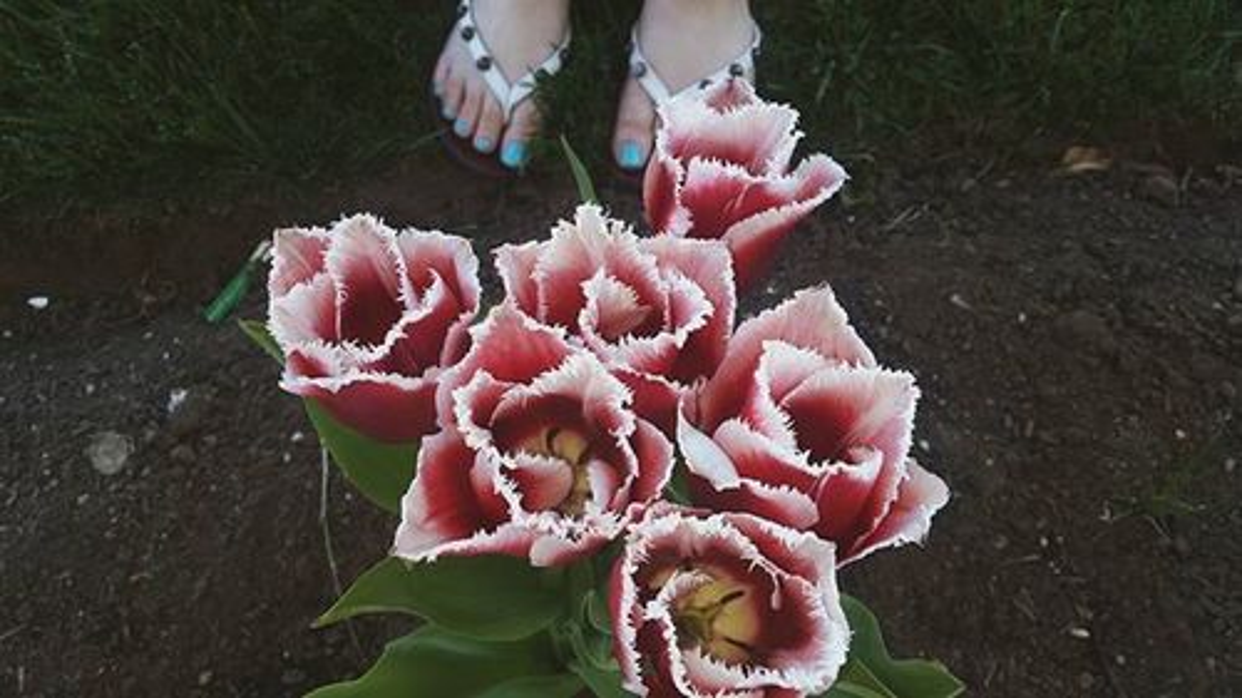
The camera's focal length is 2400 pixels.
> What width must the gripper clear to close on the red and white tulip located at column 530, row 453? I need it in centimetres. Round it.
About 8 centimetres, judging by the image.
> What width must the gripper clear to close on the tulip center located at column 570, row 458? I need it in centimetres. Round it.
About 3 centimetres, judging by the image.
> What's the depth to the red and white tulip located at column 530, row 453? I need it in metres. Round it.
Somewhere near 0.70 metres.
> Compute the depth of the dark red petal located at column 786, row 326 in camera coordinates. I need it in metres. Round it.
I'd say 0.72 metres.
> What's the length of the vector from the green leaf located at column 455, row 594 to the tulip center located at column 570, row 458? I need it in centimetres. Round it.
I'd say 12 centimetres.
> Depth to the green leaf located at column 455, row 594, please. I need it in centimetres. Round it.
81 centimetres.
